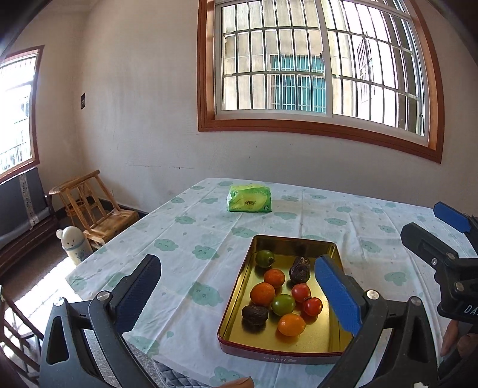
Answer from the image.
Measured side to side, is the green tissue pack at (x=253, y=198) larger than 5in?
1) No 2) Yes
1
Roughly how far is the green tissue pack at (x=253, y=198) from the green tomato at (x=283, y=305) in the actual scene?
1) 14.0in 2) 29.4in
1
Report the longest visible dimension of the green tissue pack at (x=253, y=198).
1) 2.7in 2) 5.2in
2
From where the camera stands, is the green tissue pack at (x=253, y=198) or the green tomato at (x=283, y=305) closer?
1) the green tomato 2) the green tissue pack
1
